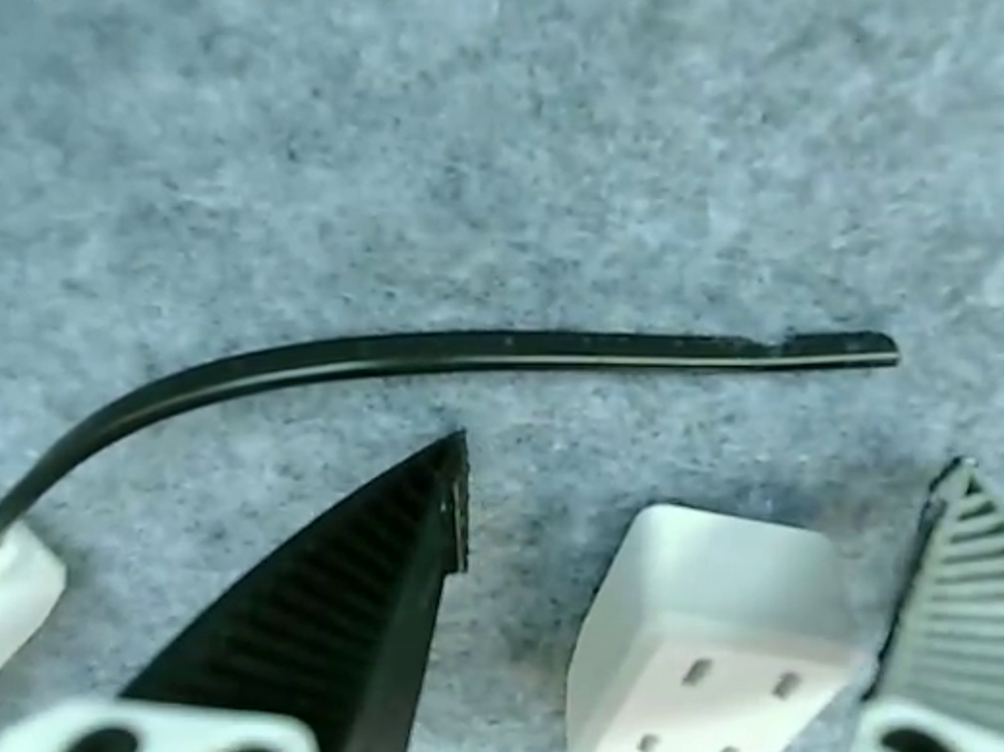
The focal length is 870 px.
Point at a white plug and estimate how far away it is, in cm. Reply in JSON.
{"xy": [714, 648], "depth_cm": 10.9}
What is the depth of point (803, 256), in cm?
10.4
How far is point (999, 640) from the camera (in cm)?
8.9
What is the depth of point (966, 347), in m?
0.110
